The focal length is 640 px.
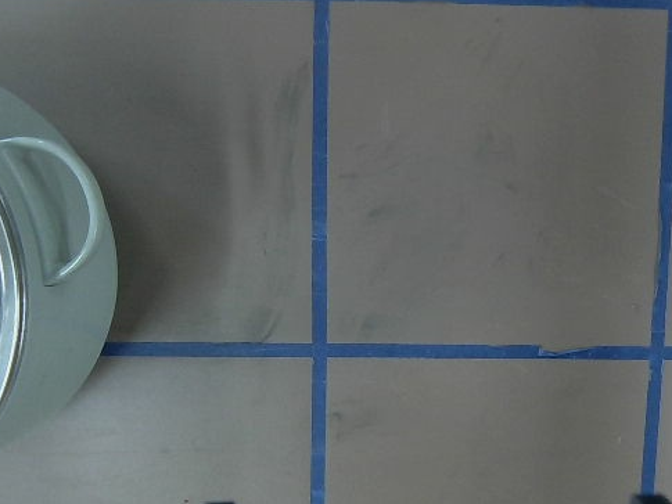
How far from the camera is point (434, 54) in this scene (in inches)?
16.62

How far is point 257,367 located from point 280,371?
0.016 meters

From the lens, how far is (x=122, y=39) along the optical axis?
0.429m

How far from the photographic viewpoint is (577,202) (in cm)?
42.6

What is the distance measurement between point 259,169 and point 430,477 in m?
0.244

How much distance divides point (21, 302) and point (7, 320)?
1.2 centimetres

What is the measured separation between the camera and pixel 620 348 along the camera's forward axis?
1.417 ft

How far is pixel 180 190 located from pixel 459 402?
23.8 centimetres

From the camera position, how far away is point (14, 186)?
313mm

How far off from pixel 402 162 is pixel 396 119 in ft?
0.093

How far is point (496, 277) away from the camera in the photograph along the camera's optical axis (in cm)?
43.2

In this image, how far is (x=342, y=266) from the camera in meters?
0.436

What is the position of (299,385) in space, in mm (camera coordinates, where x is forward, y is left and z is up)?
(443, 25, -92)

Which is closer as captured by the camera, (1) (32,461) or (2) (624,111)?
(2) (624,111)

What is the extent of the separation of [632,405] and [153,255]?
0.347m

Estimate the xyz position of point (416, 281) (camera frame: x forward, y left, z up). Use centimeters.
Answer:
(43.4, -5.5, -2.0)

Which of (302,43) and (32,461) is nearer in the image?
(302,43)

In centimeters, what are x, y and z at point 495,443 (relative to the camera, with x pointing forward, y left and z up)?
(44.1, -11.2, -13.5)

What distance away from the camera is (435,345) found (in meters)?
0.437

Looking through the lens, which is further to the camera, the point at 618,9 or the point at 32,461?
the point at 32,461

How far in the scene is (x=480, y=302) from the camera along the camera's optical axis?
1.422ft
